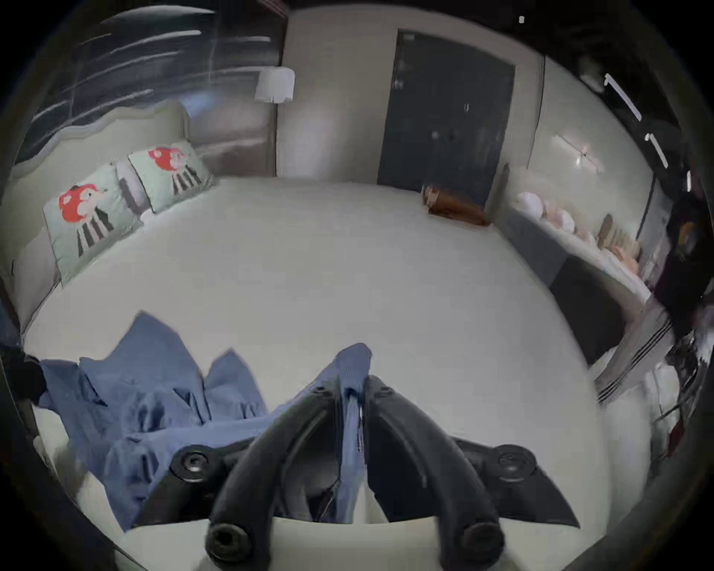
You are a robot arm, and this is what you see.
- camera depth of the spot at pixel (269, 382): 0.214 m
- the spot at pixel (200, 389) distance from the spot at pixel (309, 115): 2.858 m
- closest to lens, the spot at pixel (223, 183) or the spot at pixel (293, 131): the spot at pixel (223, 183)
